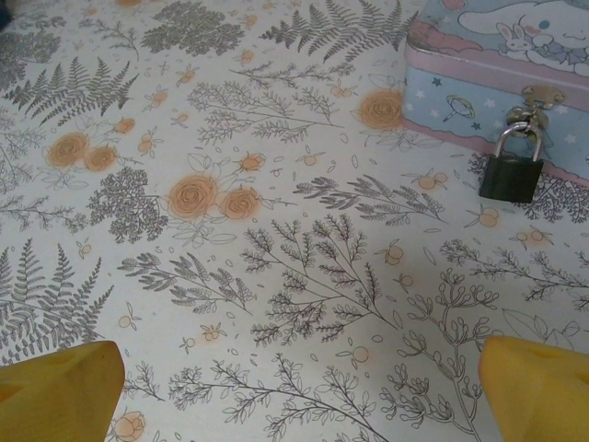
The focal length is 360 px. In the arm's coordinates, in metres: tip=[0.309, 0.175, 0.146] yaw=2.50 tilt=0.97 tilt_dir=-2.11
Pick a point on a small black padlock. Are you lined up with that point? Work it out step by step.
Small black padlock: at (510, 179)
Going straight down, the gripper lands at: (335, 396)
Gap right in the image ≈ 0.123 m
Gap up in the image ≈ 0.122 m
Image right, in the arm's axes = (cos(yaw), sin(yaw)) = (cos(2.50), sin(2.50)) = (-0.801, 0.598)
Image up, in the arm's axes = (-sin(yaw), cos(yaw)) = (-0.598, -0.801)
Move = gap right × image right + gap up × image up = 0.123 × (-0.801, 0.598) + 0.122 × (-0.598, -0.801) = (-0.171, -0.024) m
Goal = tip + move = (0.309, 0.175) + (-0.171, -0.024) = (0.138, 0.151) m
Distance to move = √((-0.171)² + (-0.024)²) = 0.173 m
Lined up (within 0.02 m)? 0.173 ≥ 0.02, so no
